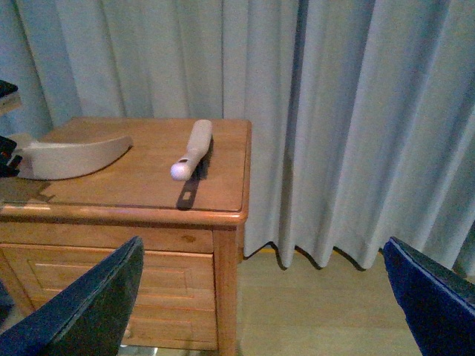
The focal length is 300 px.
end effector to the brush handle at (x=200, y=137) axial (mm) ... 416
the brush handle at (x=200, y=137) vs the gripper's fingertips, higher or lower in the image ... higher
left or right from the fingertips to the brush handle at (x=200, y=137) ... left
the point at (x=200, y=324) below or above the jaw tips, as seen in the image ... below
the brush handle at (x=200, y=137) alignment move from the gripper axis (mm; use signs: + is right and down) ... (-74, 125)
